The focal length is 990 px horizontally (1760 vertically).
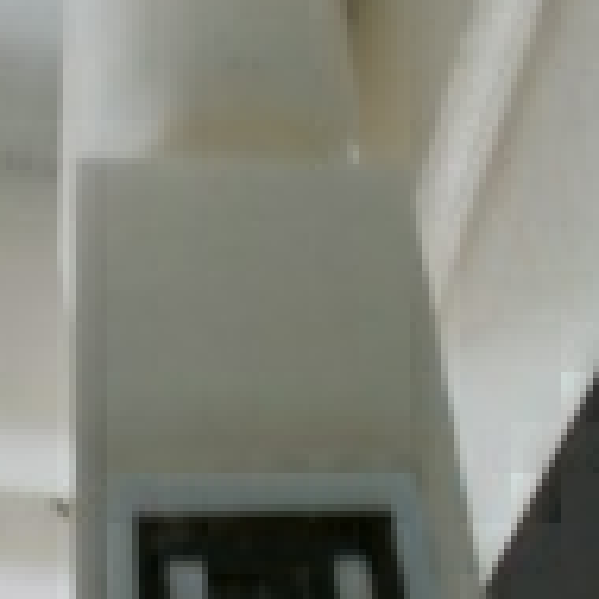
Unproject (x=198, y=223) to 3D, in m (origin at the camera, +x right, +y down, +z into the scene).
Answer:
(-0.009, -0.004, 0.091)

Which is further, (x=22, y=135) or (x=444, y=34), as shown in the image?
(x=22, y=135)

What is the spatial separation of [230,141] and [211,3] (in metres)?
0.011

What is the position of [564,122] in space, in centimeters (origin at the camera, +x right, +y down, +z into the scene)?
(2.6, -1.0, 10.5)

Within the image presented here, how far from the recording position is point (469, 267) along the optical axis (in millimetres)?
113

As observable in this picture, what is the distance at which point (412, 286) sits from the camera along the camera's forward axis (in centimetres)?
9.1

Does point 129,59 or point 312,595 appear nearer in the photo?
point 312,595

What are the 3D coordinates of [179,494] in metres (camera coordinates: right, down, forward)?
(-0.010, 0.009, 0.080)

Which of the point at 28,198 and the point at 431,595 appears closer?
the point at 431,595

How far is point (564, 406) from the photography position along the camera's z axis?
4.97 inches

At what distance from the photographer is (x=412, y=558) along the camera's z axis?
79 millimetres

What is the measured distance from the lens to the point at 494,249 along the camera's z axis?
112 mm

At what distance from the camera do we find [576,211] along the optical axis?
4.37 inches

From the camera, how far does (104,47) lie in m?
0.109

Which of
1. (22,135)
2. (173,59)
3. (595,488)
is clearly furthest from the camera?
(595,488)

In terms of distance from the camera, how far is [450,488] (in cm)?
8.3

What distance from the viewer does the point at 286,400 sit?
0.085 m

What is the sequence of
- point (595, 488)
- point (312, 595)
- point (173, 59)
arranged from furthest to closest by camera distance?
point (595, 488) → point (173, 59) → point (312, 595)

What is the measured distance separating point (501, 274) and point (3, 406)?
2.36 inches

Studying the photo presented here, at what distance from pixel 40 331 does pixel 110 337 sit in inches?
1.77

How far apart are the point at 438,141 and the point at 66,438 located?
1.97 inches
